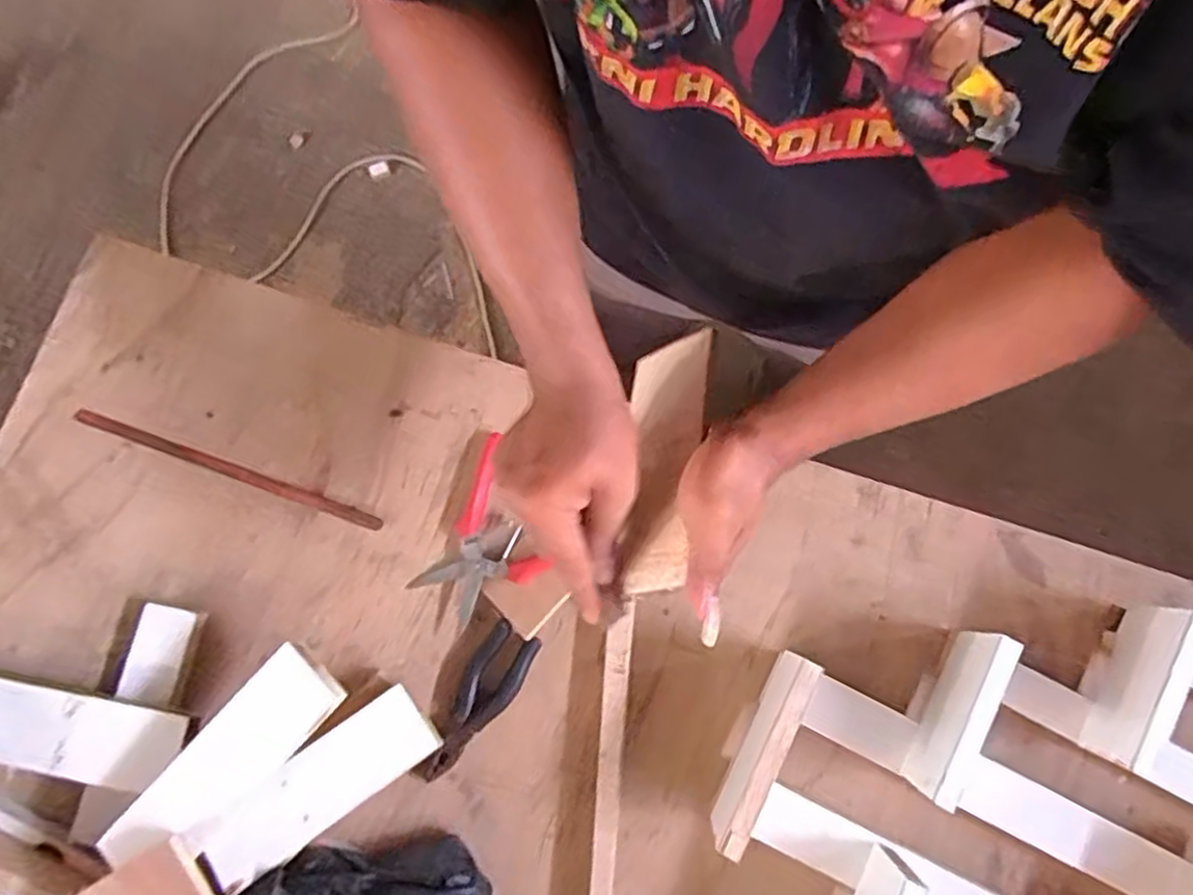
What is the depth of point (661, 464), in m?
0.49
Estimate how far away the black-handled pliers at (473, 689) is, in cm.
64.6
